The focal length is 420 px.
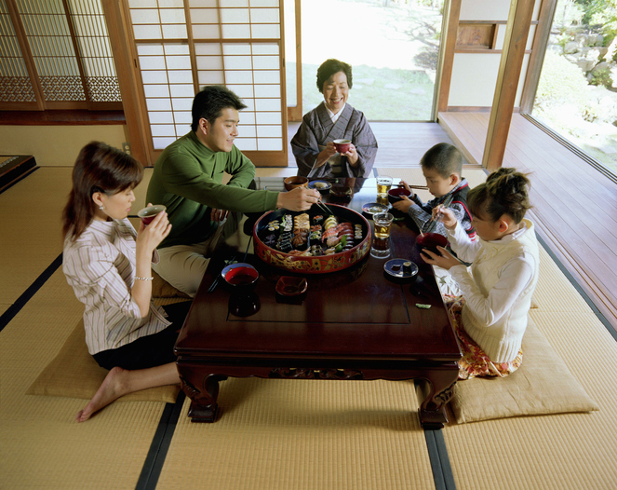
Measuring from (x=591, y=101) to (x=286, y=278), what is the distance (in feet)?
18.7

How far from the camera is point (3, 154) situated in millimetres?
5172

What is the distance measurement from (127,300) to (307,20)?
11.1 metres

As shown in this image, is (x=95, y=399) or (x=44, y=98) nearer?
(x=95, y=399)

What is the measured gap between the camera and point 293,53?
29.9ft

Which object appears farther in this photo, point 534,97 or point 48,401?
point 534,97

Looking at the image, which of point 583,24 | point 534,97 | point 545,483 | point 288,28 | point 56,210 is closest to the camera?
point 545,483

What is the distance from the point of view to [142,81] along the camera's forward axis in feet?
15.8

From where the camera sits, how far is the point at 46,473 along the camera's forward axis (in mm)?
1743

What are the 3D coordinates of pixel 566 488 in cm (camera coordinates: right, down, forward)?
(103, 97, 167)

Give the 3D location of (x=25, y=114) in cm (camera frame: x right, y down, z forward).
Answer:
(-366, -169, 541)

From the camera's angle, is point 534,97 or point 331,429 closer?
point 331,429

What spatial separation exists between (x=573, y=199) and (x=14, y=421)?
4851 millimetres

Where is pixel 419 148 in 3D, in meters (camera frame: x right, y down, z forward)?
(1.52, -1.32, 5.73)

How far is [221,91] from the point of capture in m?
2.46

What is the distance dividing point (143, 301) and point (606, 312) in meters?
2.76

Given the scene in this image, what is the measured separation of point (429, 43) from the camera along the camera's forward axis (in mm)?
11039

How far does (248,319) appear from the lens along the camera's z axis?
1.68m

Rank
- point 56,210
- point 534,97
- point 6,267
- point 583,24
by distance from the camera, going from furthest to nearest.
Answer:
1. point 534,97
2. point 583,24
3. point 56,210
4. point 6,267

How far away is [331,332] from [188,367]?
0.59 m

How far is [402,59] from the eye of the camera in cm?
1075

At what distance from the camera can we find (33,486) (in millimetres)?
1695

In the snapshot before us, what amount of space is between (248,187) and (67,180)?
9.46 feet
